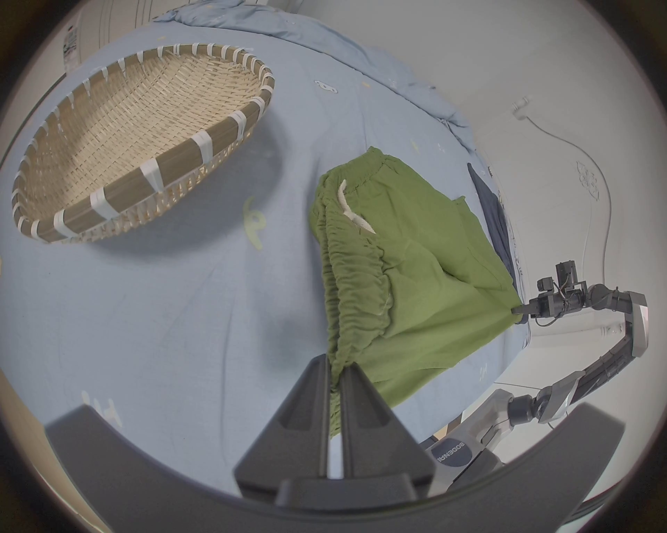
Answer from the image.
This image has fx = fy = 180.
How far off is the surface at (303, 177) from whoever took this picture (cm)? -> About 19.0 centimetres.
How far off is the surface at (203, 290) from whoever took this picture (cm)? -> About 12.4 centimetres.
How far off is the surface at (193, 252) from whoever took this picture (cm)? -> About 12.5 centimetres.
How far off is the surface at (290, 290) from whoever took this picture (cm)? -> About 15.8 centimetres.
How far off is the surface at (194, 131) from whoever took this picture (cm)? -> About 13.3 centimetres.
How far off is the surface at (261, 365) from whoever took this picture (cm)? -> About 13.1 centimetres.
